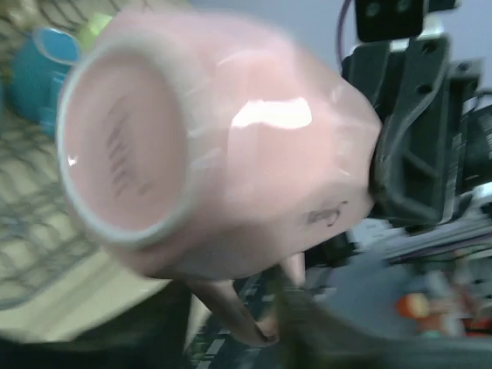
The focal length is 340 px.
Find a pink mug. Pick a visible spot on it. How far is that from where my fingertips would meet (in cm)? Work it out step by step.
Where the fingertips would meet: pixel (233, 270), depth ≈ 14.8 cm
Pink mug: pixel (216, 149), depth ≈ 7.1 cm
Ahead = object depth - fingertip depth = 7.1 - 14.8 = -7.7 cm
Right of the fingertips ≈ 0.1 cm
Down from the fingertips ≈ -3.8 cm
Straight-line distance = sqrt(ahead^2 + right^2 + down^2) = sqrt((-7.7)^2 + 0.1^2 + (-3.8)^2) = 8.6 cm
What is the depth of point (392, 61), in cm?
19.2
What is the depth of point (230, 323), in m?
0.117
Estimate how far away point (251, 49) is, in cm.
7.9
